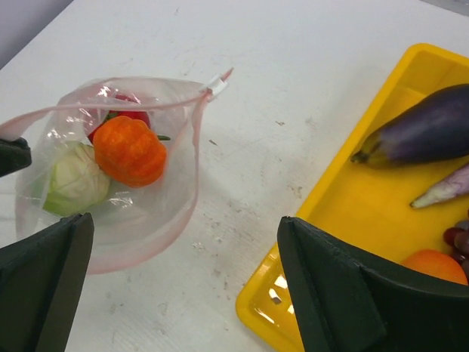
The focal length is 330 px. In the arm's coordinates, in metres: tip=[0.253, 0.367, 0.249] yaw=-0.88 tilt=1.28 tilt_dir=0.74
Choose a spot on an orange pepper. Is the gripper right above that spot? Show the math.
Orange pepper: at (130, 150)
Where the gripper would land: (225, 281)
Error right in the image ≈ -0.082 m
Error up in the image ≈ 0.116 m
Image right, in the arm's axes = (cos(yaw), sin(yaw)) = (cos(-0.88), sin(-0.88)) = (0.637, -0.771)
Image up, in the arm's axes = (-sin(yaw), cos(yaw)) = (0.771, 0.637)
Move = error right * image right + error up * image up = -0.082 * (0.637, -0.771) + 0.116 * (0.771, 0.637) = (0.037, 0.137) m
New position = tip + move = (0.253, 0.367) + (0.037, 0.137) = (0.290, 0.504) m
Length of the move = sqrt(0.037^2 + 0.137^2) = 0.142 m
Lined up (within 0.02 m)? 0.142 >= 0.02, so no
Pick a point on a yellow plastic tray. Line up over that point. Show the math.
Yellow plastic tray: at (356, 203)
Where the gripper would land: (225, 281)
Error right in the image ≈ 0.155 m
Error up in the image ≈ 0.082 m
Image right, in the arm's axes = (cos(yaw), sin(yaw)) = (cos(-0.88), sin(-0.88)) = (0.637, -0.771)
Image up, in the arm's axes = (-sin(yaw), cos(yaw)) = (0.771, 0.637)
Move = error right * image right + error up * image up = 0.155 * (0.637, -0.771) + 0.082 * (0.771, 0.637) = (0.162, -0.067) m
New position = tip + move = (0.253, 0.367) + (0.162, -0.067) = (0.415, 0.300) m
Length of the move = sqrt(0.162^2 + (-0.067)^2) = 0.175 m
Lined up already (within 0.02 m)? 0.175 >= 0.02, so no
